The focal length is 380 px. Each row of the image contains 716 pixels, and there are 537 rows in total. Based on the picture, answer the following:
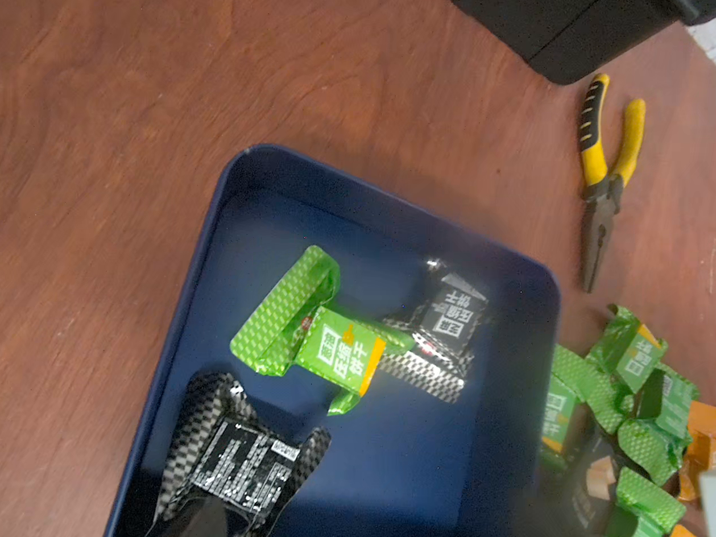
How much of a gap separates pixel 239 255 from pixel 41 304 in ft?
0.294

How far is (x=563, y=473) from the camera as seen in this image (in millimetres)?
251

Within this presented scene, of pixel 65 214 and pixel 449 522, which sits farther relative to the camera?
pixel 449 522

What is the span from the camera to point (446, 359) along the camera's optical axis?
0.727 feet

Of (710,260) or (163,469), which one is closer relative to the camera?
(163,469)

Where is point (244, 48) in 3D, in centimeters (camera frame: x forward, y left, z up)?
(22.9, 6.5, 11.7)

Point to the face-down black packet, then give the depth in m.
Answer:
(236, 472), 0.179 m

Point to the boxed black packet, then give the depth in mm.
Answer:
(458, 321), 223 mm

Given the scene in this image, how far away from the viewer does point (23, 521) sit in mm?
170

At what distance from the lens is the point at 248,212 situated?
0.708 feet

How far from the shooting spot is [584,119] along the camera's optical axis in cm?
30.1

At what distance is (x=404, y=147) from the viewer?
0.255 m

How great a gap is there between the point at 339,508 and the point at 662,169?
380mm

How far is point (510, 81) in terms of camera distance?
0.292 meters

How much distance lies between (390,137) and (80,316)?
19.5cm

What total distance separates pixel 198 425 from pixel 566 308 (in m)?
0.259

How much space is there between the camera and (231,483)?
0.585 feet

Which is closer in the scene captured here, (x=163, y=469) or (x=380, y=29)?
(x=163, y=469)

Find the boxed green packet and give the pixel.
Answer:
[336,356]

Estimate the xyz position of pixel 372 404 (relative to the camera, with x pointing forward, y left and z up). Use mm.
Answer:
(224, -9, -76)
